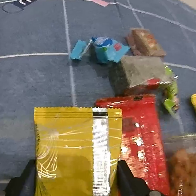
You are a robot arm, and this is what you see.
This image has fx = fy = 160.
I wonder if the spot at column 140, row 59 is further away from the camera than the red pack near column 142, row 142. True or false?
True.

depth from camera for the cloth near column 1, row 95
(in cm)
The distance from the camera to the cloth near column 1, row 95 is 13.0 centimeters.

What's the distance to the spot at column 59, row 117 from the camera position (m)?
From the viewpoint of this photo, the spot at column 59, row 117 is 0.107 meters away.

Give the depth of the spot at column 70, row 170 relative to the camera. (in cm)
The distance from the camera to the spot at column 70, row 170 is 9.6 centimeters.

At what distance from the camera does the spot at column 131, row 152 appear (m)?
The depth of the spot at column 131, row 152 is 0.128 meters.

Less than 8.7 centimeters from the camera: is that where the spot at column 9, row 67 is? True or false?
False.

